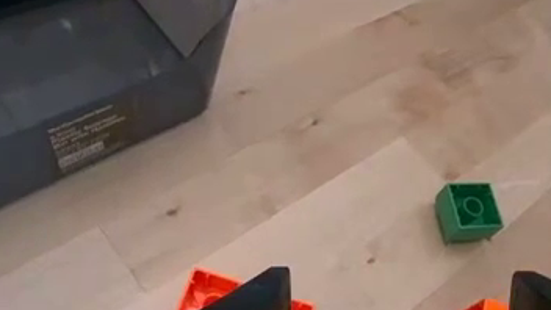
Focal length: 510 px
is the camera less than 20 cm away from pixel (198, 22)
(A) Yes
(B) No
(B)
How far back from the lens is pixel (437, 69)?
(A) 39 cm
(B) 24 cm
(A)
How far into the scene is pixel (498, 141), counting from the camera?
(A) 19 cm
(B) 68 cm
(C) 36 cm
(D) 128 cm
(C)
